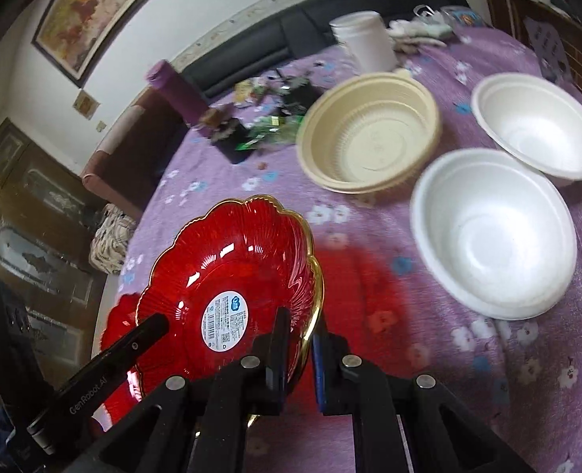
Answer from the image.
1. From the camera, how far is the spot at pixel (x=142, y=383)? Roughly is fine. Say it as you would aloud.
Thirteen centimetres.
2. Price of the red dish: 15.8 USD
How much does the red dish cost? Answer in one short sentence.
The red dish costs 15.8 USD.
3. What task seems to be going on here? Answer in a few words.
Picking up a red dish
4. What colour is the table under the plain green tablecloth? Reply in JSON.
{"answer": null, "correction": "The tablecloth is not plain green; it is purple with a floral pattern, and the table under it can't be seen."}
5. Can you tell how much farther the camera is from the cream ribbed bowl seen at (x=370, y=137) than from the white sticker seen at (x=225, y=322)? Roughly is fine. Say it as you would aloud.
Ten centimetres.
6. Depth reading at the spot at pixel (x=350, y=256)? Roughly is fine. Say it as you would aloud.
Twenty centimetres.
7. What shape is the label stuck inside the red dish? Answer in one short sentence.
The label is round.
